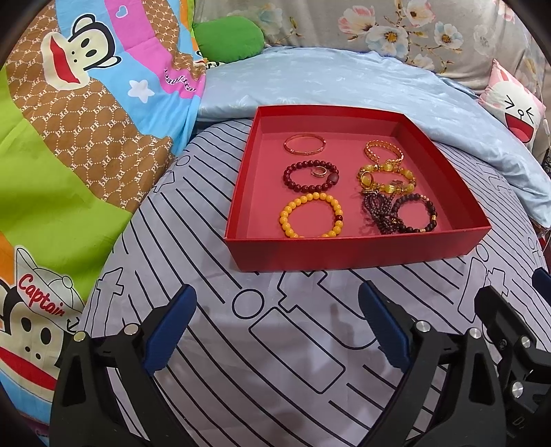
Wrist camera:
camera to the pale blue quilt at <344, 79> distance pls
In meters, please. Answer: 0.423 metres
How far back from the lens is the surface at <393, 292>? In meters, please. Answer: 0.152 metres
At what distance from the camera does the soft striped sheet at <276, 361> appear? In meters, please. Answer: 0.129 metres
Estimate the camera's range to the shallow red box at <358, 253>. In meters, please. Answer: 0.146 metres
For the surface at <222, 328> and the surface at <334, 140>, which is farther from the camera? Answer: the surface at <334, 140>
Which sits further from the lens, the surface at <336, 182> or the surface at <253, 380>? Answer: the surface at <336, 182>
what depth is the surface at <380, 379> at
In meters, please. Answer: 0.111 metres
